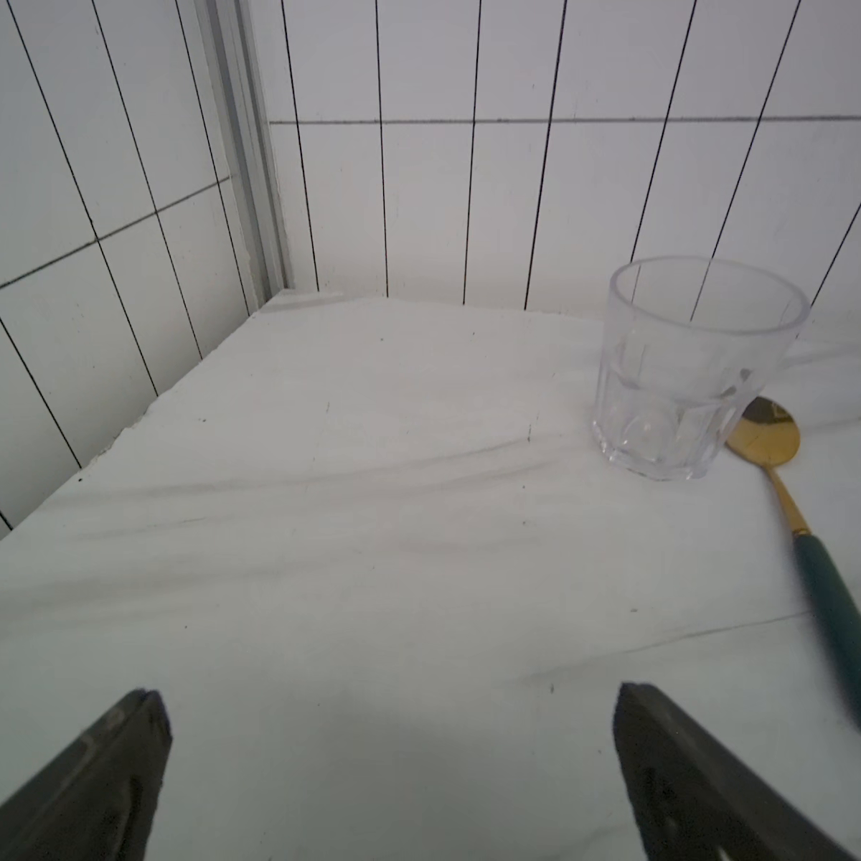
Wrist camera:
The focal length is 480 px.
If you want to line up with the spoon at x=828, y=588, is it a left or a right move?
right
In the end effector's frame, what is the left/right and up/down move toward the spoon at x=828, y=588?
19cm right; 6cm down
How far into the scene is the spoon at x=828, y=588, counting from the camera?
20cm
